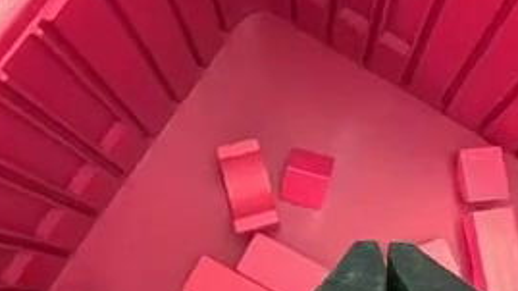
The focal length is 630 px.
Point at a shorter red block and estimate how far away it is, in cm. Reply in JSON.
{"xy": [310, 166], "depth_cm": 44.9}
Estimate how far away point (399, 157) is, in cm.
46.3
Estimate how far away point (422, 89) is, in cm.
45.3
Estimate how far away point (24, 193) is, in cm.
34.1
